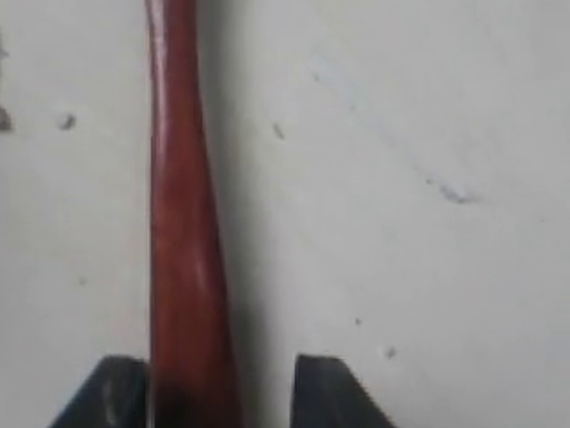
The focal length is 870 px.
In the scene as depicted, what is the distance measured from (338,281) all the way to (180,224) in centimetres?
3.2

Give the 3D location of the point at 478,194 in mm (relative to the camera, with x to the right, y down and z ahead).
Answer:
(34, -3, 155)

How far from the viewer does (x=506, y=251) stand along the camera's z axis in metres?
0.156

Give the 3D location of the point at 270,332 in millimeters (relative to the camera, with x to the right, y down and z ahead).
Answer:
(-2, 20, 146)

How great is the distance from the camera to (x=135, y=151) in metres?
0.141

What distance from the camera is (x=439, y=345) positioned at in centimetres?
15.3

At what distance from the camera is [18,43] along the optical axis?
5.39 inches

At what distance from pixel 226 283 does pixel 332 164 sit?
0.027m

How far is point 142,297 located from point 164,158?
0.024 metres

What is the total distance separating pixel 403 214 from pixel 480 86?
2.7cm

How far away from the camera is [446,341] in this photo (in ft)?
0.503

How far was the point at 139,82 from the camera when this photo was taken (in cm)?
14.1

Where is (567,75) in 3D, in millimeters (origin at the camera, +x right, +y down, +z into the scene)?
(50, -25, 159)

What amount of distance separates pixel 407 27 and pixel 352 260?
0.041 meters

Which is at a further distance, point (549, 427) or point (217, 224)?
point (549, 427)

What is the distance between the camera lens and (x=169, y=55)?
0.132m

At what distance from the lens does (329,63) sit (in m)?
0.149

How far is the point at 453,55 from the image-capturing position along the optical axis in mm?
154

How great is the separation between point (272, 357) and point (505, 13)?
73 millimetres
